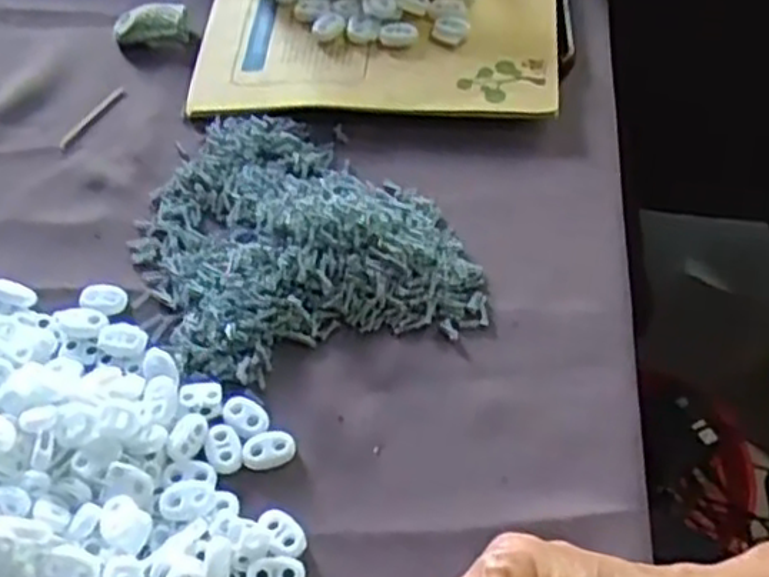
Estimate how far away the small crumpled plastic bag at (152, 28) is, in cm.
53.9
